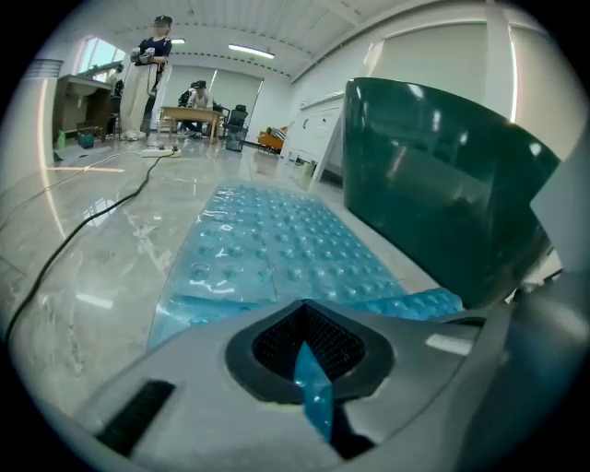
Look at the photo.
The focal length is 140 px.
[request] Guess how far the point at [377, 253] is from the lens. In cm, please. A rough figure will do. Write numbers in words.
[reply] thirty-six centimetres
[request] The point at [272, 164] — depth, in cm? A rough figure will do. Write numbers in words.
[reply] one hundred sixteen centimetres
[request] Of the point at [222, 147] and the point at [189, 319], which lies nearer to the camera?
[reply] the point at [189, 319]
